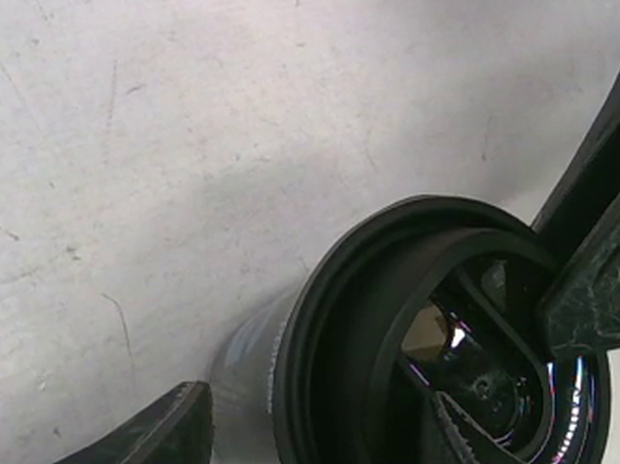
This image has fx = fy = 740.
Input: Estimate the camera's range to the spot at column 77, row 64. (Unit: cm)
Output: Around 24.2 cm.
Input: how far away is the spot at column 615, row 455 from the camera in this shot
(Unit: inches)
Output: Around 12.3 in.
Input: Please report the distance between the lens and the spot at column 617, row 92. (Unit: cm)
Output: Around 20.0 cm.
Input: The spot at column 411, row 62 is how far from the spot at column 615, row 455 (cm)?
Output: Around 19.2 cm.
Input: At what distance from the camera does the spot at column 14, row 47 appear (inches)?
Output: Around 9.2 in.
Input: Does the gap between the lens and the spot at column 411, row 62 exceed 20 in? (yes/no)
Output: No.
